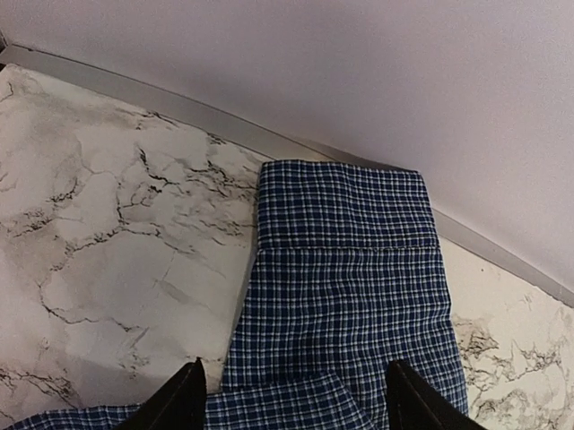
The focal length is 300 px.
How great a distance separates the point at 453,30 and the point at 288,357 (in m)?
0.168

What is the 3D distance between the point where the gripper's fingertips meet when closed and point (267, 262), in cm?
6.4

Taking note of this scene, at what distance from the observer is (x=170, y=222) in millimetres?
146

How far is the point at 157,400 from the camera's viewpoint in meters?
0.066

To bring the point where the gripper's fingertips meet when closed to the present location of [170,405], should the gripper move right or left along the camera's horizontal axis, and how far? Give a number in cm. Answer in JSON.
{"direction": "left", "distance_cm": 3.3}

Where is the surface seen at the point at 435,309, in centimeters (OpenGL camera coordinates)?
(8.7, -5.4, -16.5)

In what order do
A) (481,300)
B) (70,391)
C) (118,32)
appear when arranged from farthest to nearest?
(481,300) > (118,32) > (70,391)

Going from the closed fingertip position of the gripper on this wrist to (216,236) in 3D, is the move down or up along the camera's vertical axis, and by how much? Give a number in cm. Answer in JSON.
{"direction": "up", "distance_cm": 4.5}

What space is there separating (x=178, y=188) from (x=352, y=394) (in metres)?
0.140

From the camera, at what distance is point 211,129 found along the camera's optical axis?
170mm

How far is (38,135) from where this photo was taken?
13.3 centimetres

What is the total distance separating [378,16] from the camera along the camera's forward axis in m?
0.105

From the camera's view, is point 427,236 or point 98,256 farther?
point 427,236

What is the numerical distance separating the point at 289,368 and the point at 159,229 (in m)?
0.095

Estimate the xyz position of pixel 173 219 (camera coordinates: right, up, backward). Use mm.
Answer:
(-61, 1, -147)

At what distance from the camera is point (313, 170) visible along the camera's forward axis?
0.171m

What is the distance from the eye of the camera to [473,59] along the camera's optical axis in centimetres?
10.6

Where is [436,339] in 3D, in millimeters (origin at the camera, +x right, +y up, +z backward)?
(87, -73, -160)

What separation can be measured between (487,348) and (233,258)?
7.82 inches

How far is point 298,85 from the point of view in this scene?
153 millimetres

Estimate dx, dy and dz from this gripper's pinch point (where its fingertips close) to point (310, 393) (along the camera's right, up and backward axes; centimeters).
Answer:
(0.7, -2.9, -3.5)

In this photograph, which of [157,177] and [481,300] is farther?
[481,300]

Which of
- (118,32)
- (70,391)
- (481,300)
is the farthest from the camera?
(481,300)

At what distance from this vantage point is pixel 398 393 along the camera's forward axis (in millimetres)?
79

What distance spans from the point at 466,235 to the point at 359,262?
0.373 ft

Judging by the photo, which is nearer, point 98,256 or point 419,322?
point 98,256

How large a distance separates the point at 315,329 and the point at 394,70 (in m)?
0.133
